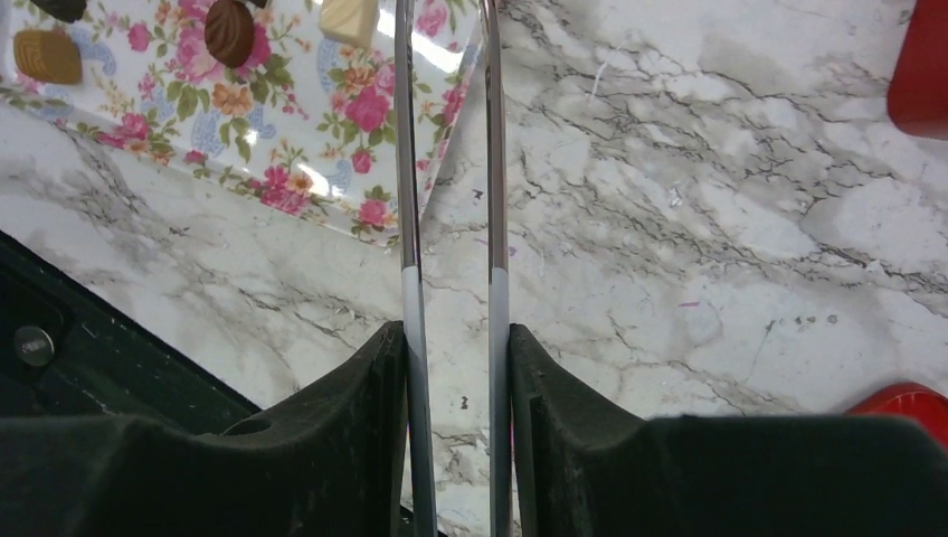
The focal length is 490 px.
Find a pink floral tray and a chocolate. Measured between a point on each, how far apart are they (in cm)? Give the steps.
Pink floral tray: pixel (274, 128), depth ~ 29.4 cm
Chocolate: pixel (228, 25), depth ~ 27.1 cm
Offset in the image plane ~ 5.4 cm
Depth offset = 29.4 - 27.1 = 2.3 cm
Distance = sqrt(offset in the image plane**2 + depth offset**2) = sqrt(5.4**2 + 2.3**2) = 5.9 cm
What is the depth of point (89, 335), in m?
0.342
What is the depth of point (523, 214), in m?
0.293
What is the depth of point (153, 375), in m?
0.344
